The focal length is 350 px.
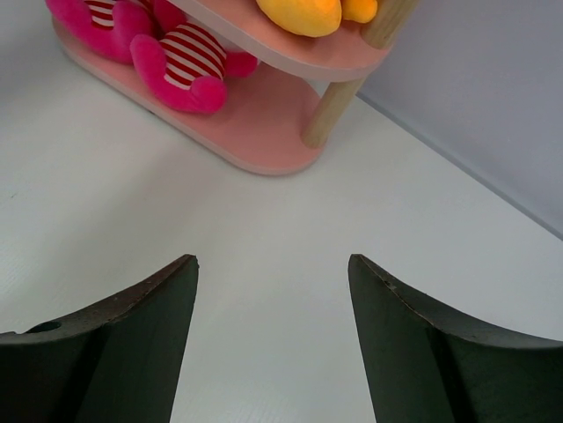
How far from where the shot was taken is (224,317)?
1.185 feet

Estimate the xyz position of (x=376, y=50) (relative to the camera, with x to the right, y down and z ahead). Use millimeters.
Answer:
(86, -147, 307)

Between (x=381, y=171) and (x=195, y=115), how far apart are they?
274 mm

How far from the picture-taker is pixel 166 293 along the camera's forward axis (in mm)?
106

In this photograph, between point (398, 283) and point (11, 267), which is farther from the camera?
point (11, 267)

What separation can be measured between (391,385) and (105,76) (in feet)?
1.52

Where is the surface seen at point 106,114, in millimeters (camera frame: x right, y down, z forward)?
(-216, -123, 421)

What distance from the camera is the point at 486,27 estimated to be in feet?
1.39

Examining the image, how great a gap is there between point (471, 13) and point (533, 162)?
246 mm

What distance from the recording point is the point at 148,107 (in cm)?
42.5

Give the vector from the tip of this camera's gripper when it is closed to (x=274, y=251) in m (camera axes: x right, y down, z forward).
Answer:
(-0.004, 0.024, 0.259)

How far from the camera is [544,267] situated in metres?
0.53

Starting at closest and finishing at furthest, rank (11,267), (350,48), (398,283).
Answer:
(398,283), (350,48), (11,267)

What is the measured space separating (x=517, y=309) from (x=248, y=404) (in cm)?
39.4

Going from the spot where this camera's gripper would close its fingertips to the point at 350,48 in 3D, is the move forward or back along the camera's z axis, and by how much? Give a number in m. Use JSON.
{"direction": "forward", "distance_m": 0.148}

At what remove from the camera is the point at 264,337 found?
365 millimetres

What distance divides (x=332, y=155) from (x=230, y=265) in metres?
0.22

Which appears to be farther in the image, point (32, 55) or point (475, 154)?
point (475, 154)

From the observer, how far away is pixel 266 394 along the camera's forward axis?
343 millimetres

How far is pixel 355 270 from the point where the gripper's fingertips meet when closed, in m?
0.04

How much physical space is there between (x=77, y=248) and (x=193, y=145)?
17.8cm

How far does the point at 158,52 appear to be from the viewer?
362mm

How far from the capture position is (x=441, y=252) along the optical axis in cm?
47.9

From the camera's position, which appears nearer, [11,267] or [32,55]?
[11,267]

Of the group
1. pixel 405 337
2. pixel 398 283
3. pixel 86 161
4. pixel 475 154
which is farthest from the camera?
pixel 475 154

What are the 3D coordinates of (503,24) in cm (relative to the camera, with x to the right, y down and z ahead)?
(26.9, -23.0, 41.3)

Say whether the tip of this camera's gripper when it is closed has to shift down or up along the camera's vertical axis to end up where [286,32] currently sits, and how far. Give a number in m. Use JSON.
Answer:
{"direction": "up", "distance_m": 0.169}
